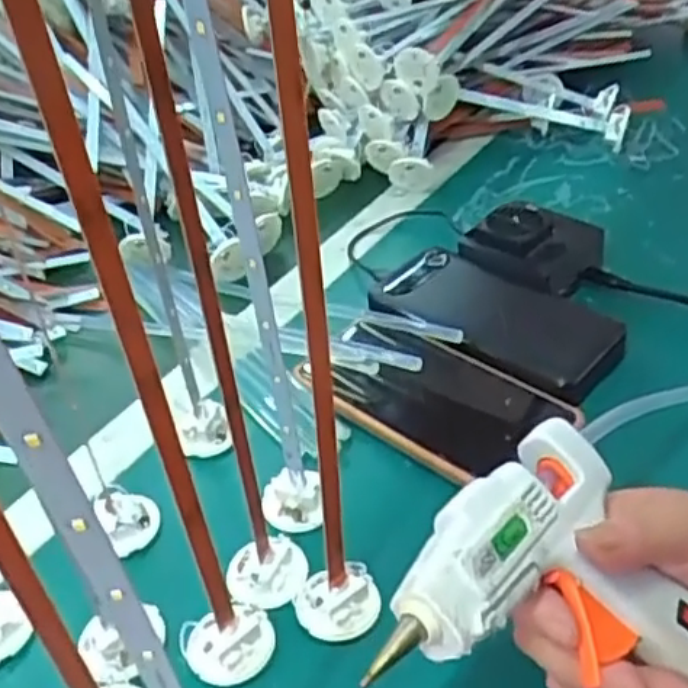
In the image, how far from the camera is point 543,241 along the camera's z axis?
552 millimetres

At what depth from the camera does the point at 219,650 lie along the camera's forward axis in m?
0.377

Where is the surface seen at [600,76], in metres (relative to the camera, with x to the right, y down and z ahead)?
(0.229, -0.239, 0.740)

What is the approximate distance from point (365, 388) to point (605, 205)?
10.77 inches

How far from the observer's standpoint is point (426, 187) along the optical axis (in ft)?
2.254

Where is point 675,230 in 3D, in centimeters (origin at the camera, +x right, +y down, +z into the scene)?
(25.2, -8.6, 63.1)

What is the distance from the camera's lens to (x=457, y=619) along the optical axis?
27.1cm

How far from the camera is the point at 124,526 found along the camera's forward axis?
1.422ft

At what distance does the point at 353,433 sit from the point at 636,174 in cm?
36.1

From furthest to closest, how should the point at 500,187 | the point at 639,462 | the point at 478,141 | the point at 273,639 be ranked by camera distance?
the point at 478,141 → the point at 500,187 → the point at 639,462 → the point at 273,639

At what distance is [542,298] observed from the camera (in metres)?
0.535

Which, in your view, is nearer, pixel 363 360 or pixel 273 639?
pixel 273 639

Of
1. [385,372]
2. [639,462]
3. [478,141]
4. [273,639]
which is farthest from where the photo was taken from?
[478,141]

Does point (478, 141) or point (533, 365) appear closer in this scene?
point (533, 365)

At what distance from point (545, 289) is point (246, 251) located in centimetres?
25.8

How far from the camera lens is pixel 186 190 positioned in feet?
0.901

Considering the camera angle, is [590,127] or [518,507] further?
[590,127]

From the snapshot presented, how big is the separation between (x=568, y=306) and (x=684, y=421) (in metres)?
0.107

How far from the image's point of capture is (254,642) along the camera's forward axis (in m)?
0.383

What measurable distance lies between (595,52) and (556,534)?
595 millimetres

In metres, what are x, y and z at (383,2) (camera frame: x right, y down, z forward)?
(0.035, -0.298, 0.727)

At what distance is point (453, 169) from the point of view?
71.1cm

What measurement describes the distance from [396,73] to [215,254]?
20.9cm
